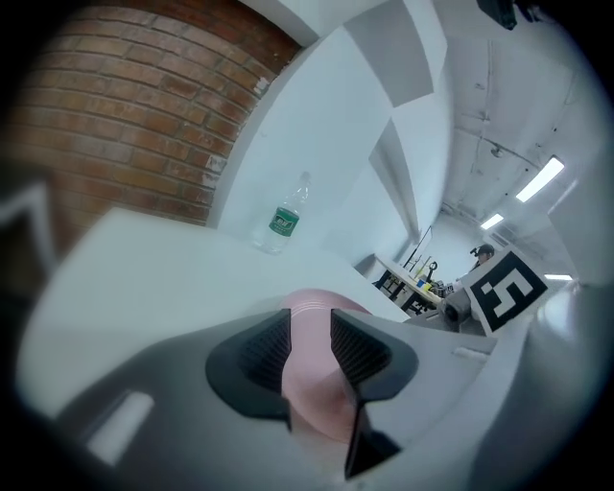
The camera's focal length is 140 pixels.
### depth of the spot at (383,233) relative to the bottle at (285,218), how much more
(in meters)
1.154 m

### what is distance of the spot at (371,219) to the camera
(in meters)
1.174 m

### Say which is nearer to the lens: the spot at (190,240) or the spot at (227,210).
The spot at (190,240)

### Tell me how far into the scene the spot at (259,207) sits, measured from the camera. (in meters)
0.364 m

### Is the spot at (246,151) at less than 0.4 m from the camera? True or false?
True

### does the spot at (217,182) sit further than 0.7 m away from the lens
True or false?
False

